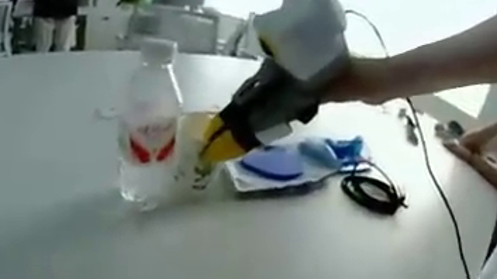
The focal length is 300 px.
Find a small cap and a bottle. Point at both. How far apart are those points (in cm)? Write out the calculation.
Small cap: at (156, 50), depth ≈ 24.0 cm
Bottle: at (151, 110), depth ≈ 25.8 cm
Offset across the image ≈ 5.1 cm
Depth offset = 25.8 - 24.0 = 1.8 cm
Distance = √(offset across the image² + depth offset²) = √(5.1² + 1.8²) = 5.4 cm
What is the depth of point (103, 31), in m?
2.625
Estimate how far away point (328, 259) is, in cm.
30.9
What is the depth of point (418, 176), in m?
0.584
